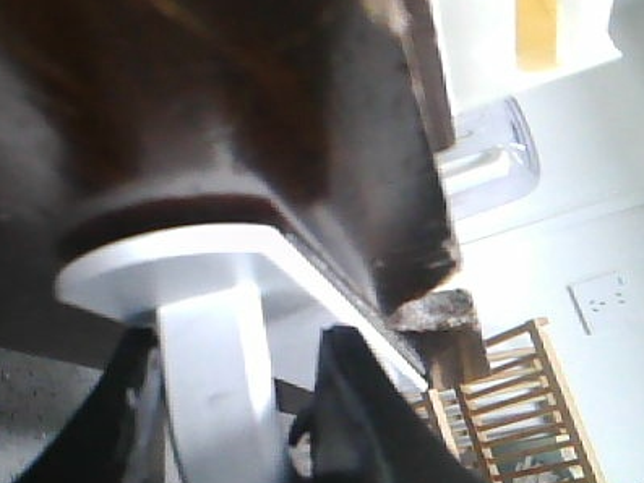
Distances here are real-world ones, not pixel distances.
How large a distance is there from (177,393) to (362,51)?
5.9cm

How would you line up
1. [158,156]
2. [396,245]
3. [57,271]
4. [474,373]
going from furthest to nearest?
1. [474,373]
2. [396,245]
3. [57,271]
4. [158,156]

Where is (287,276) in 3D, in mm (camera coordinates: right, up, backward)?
(-5, -5, -113)

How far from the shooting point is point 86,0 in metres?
0.055

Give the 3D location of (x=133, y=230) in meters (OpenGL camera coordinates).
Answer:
(-0.023, 0.001, -0.097)

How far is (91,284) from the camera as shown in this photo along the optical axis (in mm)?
99

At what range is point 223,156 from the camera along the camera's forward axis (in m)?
0.085

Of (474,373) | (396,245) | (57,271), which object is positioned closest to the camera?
(57,271)

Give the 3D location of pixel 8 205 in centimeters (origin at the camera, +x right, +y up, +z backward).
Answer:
(-3.3, 0.4, -8.2)

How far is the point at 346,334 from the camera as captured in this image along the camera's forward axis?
0.115 meters

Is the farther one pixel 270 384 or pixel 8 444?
pixel 8 444

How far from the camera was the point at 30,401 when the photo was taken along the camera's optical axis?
35.2 cm

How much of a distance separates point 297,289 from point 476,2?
209 millimetres

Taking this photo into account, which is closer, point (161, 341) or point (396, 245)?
point (161, 341)

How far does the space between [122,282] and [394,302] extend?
0.081 metres

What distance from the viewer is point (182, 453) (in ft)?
0.361

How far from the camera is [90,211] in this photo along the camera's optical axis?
0.291ft

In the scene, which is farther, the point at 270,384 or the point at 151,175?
the point at 270,384

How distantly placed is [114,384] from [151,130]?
0.110 ft

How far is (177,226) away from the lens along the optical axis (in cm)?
9.9

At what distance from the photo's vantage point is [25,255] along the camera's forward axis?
0.095 metres

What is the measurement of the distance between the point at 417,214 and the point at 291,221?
0.021 meters

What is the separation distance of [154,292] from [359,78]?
46mm
